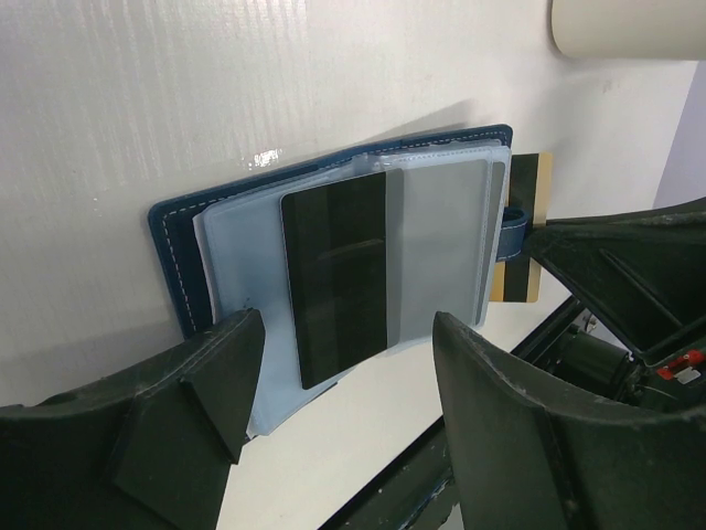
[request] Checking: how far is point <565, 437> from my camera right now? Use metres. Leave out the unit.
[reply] 0.051
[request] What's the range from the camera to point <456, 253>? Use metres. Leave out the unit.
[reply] 0.201
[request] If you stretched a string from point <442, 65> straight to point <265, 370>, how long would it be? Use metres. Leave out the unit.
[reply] 0.149
